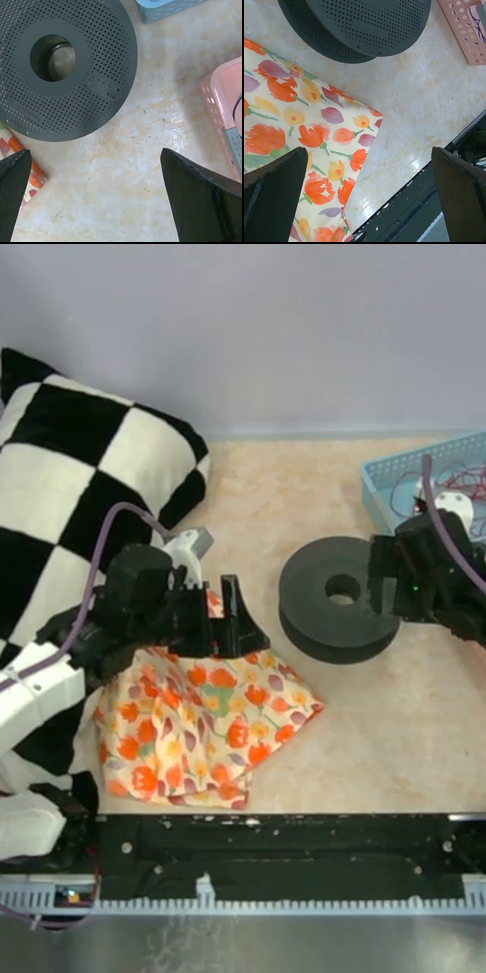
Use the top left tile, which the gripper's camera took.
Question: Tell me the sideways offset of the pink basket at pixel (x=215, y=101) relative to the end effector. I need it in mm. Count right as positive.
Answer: 123

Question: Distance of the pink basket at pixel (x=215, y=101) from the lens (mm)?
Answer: 226

